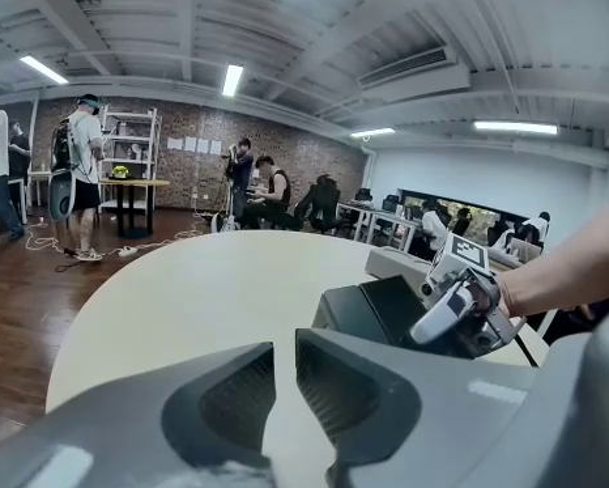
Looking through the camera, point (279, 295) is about 0.37 m away.
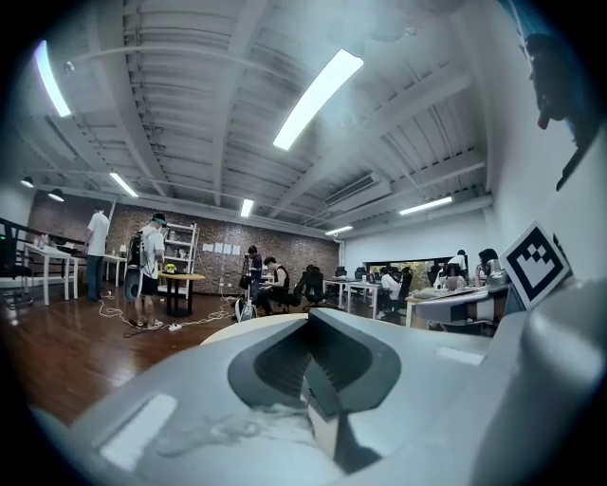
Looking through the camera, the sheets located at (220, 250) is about 4.05 m away.
